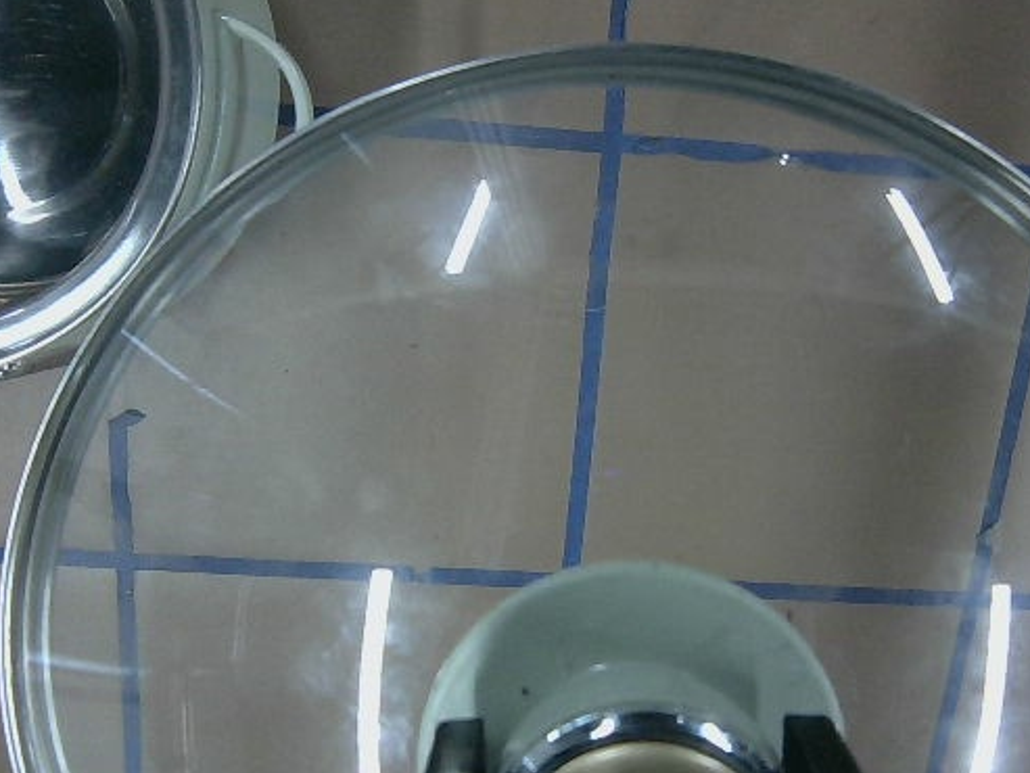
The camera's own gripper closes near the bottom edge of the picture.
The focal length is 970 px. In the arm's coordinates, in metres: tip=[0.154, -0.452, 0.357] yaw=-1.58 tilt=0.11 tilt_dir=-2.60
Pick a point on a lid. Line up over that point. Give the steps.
Lid: pixel (552, 312)
Where the gripper would land: (631, 771)
Offset right in the image ≈ 0.006 m (measured in the arm's xy plane; from this camera angle, the point appears left of the landing spot)
Offset up in the image ≈ 0.042 m
Image right, in the arm's axes = (cos(yaw), sin(yaw)) = (cos(-1.58), sin(-1.58)) = (-0.009, -1.000)
Image up, in the arm's axes = (-sin(yaw), cos(yaw)) = (1.000, -0.009)
Move = offset right × image right + offset up × image up = 0.006 × (-0.009, -1.000) + 0.042 × (1.000, -0.009) = (0.042, -0.006) m
Target = tip + move = (0.154, -0.452) + (0.042, -0.006) = (0.196, -0.458) m
Length of the move = √(0.042² + (-0.006)²) = 0.042 m
Lined up before moving (within 0.02 m)? 0.042 ≥ 0.02, so no
